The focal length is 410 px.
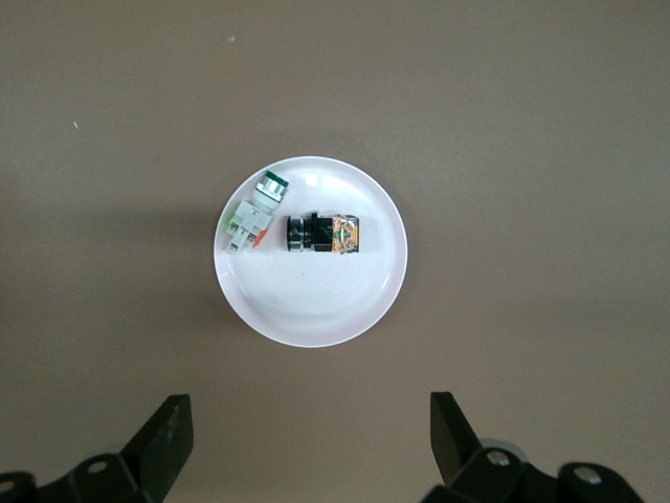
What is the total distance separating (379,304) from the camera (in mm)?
404

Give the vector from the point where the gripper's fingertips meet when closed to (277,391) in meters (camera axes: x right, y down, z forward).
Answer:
(-0.052, 0.085, 0.261)

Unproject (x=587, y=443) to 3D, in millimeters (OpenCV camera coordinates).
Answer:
(277, 211, 444)

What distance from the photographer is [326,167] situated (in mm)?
384

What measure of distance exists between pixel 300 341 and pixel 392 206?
0.524ft

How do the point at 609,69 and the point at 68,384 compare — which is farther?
the point at 68,384

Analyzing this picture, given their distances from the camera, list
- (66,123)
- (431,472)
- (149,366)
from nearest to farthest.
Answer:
1. (66,123)
2. (149,366)
3. (431,472)

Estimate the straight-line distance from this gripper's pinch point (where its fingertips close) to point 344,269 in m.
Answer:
0.246

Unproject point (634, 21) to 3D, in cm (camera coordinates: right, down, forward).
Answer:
(28.0, -21.8, 37.9)

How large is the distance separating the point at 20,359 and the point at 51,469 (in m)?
0.126

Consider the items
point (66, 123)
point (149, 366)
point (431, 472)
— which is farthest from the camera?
point (431, 472)

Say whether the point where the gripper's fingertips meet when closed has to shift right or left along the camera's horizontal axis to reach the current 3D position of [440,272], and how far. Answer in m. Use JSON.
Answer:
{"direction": "right", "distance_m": 0.115}

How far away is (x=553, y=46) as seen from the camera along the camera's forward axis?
0.380 meters

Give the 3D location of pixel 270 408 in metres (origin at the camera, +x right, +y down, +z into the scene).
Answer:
(-0.071, 0.164, 0.428)

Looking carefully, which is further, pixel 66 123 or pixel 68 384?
pixel 68 384

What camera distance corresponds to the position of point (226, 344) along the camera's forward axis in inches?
16.38

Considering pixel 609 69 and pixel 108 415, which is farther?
pixel 108 415

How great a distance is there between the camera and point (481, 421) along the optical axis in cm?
43.6

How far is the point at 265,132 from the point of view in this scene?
38.6cm

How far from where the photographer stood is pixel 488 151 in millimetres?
394

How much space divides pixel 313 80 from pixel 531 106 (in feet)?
0.692

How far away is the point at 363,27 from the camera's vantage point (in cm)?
37.3

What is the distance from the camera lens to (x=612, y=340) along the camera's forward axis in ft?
1.399

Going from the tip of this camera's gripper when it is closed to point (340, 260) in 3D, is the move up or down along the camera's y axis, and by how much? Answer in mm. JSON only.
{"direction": "up", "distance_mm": 53}

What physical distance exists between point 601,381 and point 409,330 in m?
0.219

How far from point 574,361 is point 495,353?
87 millimetres

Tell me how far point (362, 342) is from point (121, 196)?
27.9cm
